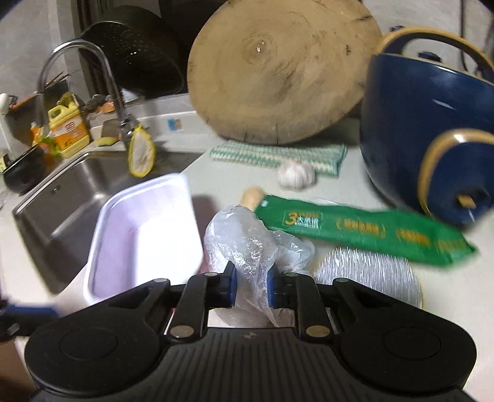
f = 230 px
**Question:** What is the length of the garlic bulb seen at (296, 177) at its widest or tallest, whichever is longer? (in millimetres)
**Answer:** ~55 millimetres

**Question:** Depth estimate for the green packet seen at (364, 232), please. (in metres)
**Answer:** ~0.179 metres

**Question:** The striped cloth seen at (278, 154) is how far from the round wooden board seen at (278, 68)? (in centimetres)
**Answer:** ~14.8 centimetres

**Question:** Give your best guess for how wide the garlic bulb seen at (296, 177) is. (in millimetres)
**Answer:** ~38 millimetres

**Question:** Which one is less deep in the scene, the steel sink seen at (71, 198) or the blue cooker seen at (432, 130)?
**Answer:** the blue cooker

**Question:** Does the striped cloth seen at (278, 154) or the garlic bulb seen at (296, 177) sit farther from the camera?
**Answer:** the striped cloth

